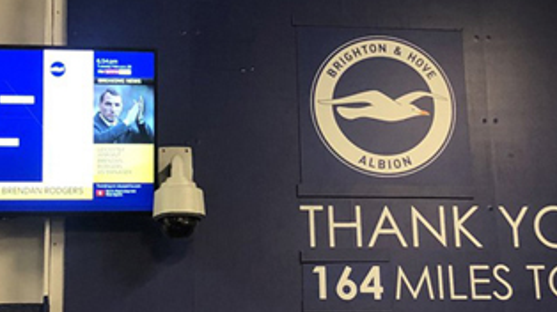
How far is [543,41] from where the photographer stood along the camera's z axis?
4.91m

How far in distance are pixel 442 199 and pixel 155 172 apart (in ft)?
4.00

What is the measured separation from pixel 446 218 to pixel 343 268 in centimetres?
50

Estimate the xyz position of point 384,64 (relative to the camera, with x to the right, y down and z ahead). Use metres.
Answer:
(0.46, -0.40, 4.76)

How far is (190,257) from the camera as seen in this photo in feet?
14.6

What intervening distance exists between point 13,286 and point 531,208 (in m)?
2.17

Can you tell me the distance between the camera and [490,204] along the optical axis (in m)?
4.65

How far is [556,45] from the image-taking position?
4.92 metres

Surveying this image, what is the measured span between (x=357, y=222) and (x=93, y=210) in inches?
42.5

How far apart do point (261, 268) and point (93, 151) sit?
820 millimetres

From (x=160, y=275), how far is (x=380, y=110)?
3.83 feet

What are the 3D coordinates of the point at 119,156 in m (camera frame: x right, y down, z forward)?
(-0.62, 0.00, 4.34)

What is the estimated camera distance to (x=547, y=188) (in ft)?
15.4

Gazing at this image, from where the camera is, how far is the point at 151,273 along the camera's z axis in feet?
14.5

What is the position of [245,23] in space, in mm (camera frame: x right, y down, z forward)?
(-141, -570, 4771)

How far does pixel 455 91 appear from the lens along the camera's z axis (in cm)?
479

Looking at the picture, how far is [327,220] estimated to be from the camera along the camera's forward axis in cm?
454

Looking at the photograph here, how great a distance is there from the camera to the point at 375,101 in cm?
470
